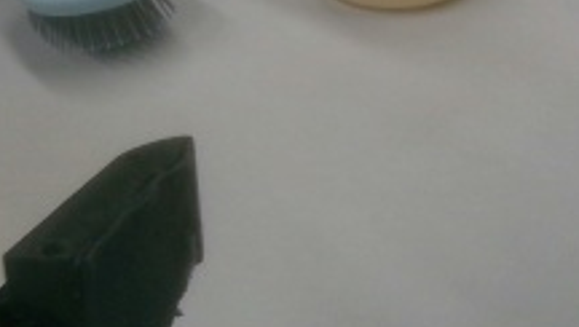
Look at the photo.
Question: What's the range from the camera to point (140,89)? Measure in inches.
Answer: 11.4

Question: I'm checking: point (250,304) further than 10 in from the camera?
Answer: no

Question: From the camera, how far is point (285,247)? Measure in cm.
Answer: 20.8

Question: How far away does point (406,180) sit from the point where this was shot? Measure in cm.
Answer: 22.6

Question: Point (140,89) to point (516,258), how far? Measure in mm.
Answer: 189

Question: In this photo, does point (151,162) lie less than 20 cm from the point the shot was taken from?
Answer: yes

